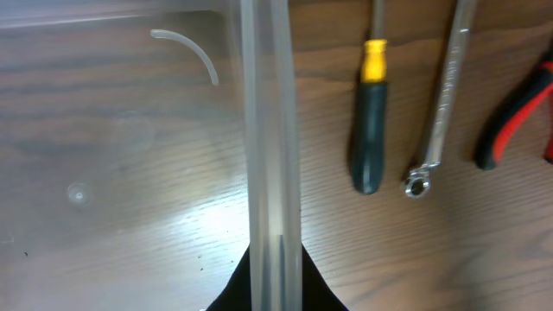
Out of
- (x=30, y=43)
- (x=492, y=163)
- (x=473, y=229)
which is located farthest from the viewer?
(x=473, y=229)

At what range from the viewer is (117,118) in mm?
158

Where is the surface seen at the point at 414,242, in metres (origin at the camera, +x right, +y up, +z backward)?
(0.122, -0.077, -0.242)

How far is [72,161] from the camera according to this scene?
0.534 ft

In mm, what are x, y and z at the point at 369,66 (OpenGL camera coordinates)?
(56, 51, -163)

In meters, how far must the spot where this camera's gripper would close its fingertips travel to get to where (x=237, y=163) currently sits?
0.10

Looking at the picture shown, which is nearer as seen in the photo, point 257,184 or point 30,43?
point 30,43

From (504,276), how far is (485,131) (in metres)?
0.18

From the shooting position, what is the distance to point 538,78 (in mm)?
192

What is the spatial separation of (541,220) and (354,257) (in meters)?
0.19

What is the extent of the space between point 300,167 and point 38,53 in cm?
15.8

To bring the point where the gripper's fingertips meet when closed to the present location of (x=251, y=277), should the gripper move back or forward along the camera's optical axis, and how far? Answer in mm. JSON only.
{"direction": "back", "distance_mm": 31}

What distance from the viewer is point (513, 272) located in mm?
285

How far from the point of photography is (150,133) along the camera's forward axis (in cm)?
16.5

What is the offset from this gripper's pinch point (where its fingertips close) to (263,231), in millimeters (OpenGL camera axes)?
(-8, -22, -111)

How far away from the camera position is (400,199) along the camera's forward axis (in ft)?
0.72

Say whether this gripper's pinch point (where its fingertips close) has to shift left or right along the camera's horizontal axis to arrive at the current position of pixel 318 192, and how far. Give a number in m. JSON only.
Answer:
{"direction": "right", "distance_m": 0.032}

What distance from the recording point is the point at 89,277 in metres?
0.20

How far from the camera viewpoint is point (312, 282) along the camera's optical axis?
0.06 meters

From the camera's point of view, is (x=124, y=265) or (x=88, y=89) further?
(x=124, y=265)

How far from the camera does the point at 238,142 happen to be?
0.583 feet

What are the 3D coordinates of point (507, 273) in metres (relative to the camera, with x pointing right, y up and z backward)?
(0.239, -0.122, -0.284)

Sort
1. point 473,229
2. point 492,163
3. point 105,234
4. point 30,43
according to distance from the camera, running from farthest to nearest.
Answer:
point 473,229
point 492,163
point 105,234
point 30,43

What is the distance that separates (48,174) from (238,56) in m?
0.13

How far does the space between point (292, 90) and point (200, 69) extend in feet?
0.19

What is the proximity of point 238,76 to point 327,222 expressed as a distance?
127mm
